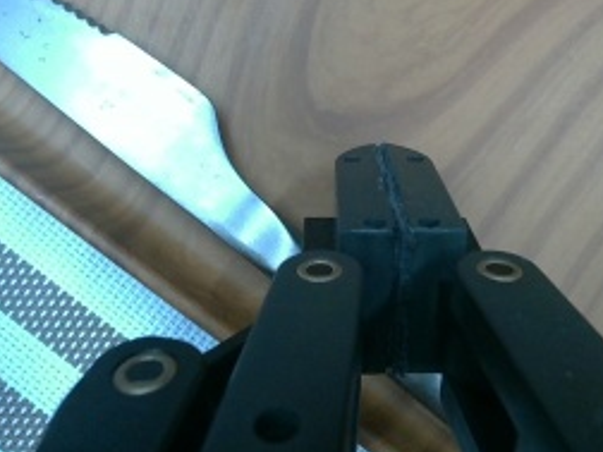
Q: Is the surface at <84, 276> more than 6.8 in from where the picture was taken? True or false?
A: false
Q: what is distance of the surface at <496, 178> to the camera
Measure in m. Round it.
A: 0.11 m
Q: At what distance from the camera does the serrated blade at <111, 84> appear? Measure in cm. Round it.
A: 11 cm
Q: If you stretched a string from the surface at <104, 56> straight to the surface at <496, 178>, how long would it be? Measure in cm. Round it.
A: 9 cm
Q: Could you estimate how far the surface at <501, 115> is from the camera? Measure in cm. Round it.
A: 11 cm
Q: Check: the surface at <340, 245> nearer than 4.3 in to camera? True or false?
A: true
